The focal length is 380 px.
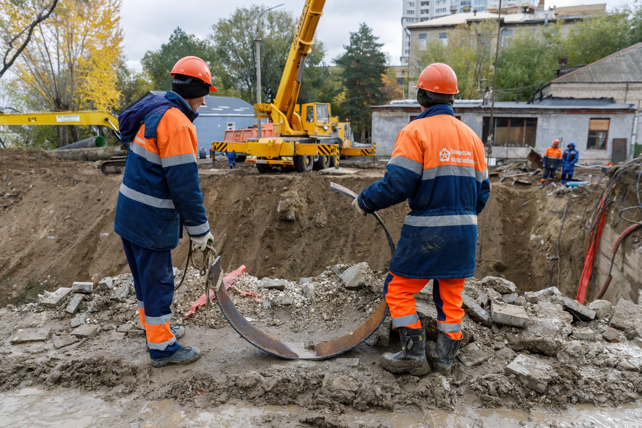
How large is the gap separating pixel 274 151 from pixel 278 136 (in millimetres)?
1580

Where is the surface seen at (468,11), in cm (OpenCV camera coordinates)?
(1936, -2666, 4938)

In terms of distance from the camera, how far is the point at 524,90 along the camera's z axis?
99.8 ft

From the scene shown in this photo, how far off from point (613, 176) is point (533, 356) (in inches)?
175

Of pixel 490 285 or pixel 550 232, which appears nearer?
pixel 490 285

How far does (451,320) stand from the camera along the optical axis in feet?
8.16

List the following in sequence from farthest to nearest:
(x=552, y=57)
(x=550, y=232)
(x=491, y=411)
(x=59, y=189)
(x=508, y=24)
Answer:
1. (x=508, y=24)
2. (x=552, y=57)
3. (x=59, y=189)
4. (x=550, y=232)
5. (x=491, y=411)

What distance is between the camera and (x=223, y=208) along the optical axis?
9.92 metres

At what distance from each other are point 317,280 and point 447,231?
2086 mm

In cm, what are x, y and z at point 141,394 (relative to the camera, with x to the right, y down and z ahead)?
(-116, 117, 243)

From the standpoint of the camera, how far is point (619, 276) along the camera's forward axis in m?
5.16

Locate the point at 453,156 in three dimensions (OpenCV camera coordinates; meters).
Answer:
(0.82, -0.35, 2.32)

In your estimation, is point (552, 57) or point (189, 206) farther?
point (552, 57)

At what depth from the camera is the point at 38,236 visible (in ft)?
30.8

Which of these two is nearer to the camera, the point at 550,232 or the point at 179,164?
the point at 179,164

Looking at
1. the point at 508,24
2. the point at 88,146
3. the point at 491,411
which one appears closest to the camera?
the point at 491,411

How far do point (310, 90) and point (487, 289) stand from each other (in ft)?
112

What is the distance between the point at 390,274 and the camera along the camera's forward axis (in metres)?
2.63

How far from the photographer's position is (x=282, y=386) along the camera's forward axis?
95.4 inches

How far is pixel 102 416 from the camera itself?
223 centimetres

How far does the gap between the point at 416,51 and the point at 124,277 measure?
127ft

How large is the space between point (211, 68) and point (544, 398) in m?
39.3

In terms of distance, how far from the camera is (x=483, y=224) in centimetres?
895
